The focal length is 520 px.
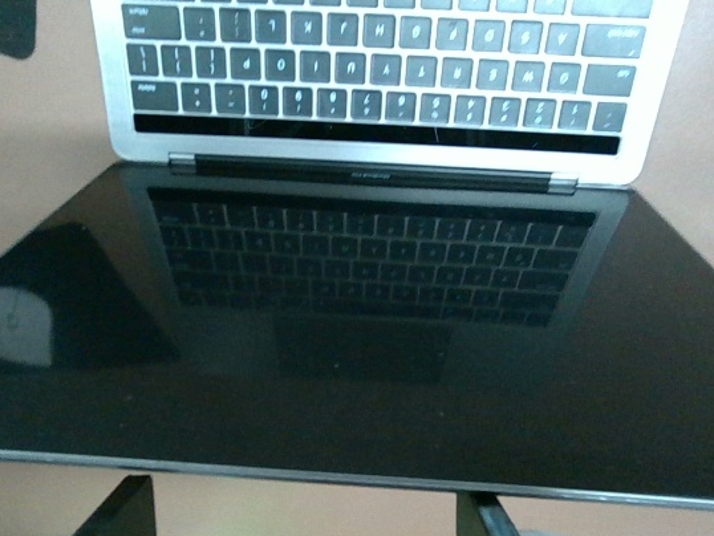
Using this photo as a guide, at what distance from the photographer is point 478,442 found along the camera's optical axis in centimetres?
14.5

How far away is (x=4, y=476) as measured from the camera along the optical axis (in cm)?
40.6

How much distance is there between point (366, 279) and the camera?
0.21 metres

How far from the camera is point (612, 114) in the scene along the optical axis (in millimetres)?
284

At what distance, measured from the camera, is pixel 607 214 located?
0.27 meters

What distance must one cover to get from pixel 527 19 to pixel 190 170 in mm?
198

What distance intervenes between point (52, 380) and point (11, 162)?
0.704ft

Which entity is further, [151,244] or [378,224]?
[378,224]

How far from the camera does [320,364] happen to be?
169 millimetres

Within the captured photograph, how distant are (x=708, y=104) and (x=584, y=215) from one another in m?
0.10

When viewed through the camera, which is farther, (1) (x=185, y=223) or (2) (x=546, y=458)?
(1) (x=185, y=223)

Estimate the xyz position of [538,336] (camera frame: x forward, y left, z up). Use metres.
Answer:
(0.186, -0.065, -0.025)

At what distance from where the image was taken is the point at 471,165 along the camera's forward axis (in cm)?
29.7

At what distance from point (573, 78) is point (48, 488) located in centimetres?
48.6

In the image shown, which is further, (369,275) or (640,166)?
(640,166)

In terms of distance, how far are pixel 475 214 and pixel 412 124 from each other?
65mm

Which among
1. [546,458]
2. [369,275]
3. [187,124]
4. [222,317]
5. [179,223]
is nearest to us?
[546,458]

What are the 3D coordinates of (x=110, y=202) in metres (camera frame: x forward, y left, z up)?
(0.261, 0.127, 0.034)

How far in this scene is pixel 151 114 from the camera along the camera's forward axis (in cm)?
29.0

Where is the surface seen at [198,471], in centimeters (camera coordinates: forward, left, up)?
(13.5, 4.3, -5.5)

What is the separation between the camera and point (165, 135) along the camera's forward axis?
0.29 meters

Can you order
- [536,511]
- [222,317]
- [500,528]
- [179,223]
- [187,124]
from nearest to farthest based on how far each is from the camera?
[500,528], [222,317], [179,223], [187,124], [536,511]

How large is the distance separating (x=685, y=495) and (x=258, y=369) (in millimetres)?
125
